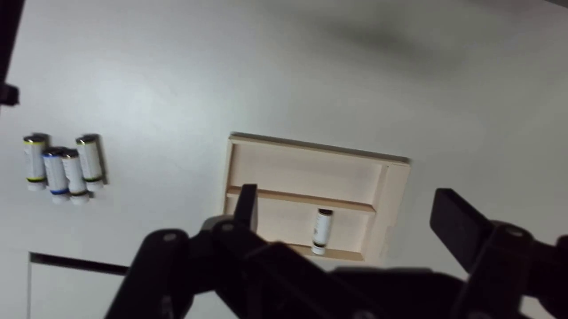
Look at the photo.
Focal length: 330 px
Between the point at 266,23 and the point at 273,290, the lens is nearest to the point at 273,290.
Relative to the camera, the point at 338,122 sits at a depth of 50.2 centimetres.
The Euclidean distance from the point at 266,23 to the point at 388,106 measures 22.0 centimetres.
